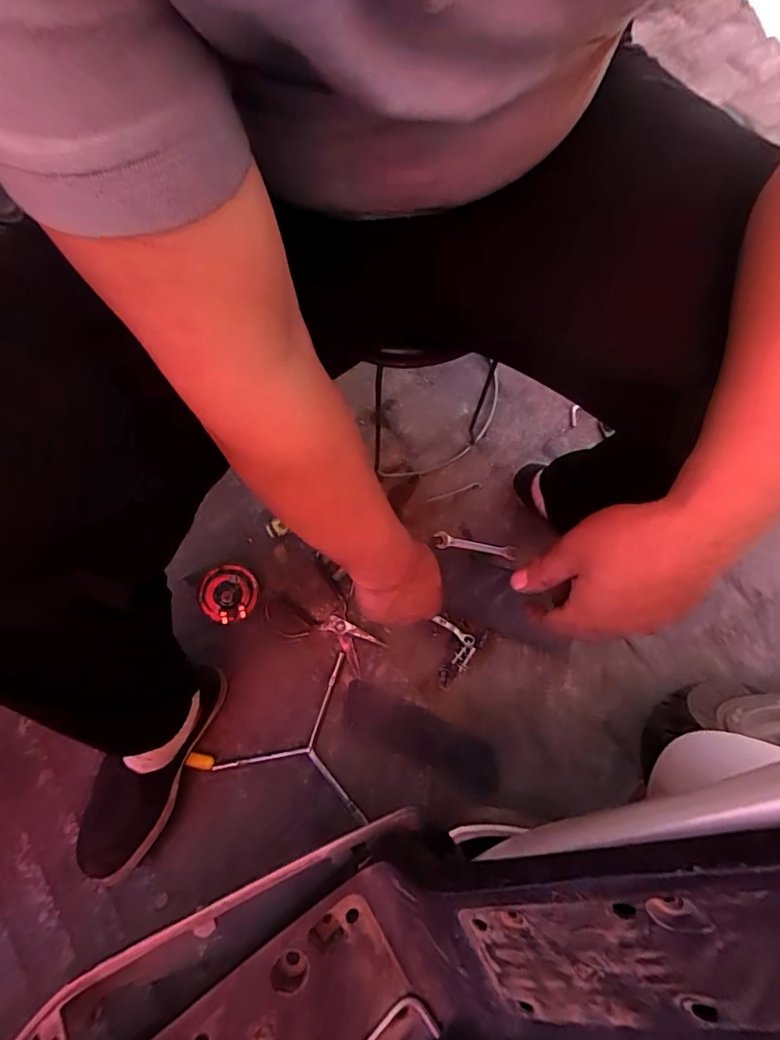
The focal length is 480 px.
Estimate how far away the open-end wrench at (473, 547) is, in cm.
77.4
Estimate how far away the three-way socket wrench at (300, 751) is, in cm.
67.2
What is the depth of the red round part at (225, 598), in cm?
71.4
